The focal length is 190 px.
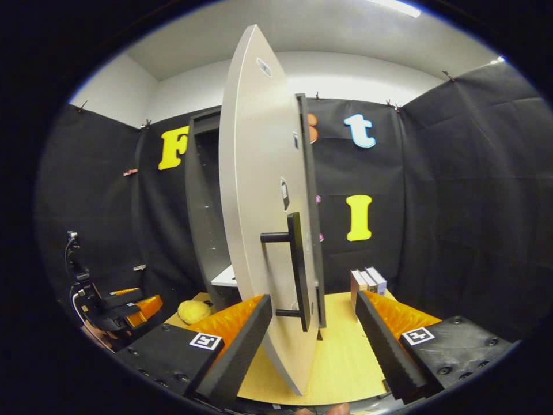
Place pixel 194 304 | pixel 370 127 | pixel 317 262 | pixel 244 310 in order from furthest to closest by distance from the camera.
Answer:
pixel 370 127 > pixel 194 304 > pixel 317 262 > pixel 244 310

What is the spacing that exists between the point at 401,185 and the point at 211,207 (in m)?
0.910

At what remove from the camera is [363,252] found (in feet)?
2.883

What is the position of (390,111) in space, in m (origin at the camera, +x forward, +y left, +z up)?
(0.780, -0.630, 0.650)

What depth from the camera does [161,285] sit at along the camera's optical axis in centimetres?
93.0

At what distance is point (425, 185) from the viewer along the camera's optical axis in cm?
64.4

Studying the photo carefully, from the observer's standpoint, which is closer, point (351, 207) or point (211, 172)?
point (211, 172)

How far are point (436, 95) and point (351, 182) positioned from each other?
68.5 centimetres

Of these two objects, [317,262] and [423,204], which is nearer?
[317,262]

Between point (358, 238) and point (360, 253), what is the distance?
3.77 inches

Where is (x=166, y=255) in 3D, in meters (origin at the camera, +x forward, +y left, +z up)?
(0.939, 0.682, -0.311)

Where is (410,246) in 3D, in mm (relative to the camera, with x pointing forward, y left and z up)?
(760, -694, -237)

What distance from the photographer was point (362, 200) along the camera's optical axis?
2.809 feet

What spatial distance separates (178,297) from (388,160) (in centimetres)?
156.4

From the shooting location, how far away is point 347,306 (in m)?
0.612

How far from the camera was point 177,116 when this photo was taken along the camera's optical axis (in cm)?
88.0

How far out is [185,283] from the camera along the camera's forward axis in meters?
0.954

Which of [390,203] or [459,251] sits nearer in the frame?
[459,251]

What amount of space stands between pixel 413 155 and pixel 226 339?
102.6 centimetres

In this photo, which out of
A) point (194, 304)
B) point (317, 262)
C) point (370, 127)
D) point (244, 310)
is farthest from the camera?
point (370, 127)

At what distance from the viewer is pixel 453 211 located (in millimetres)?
476

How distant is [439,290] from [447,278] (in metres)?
0.086

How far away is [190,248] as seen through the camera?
36.62 inches
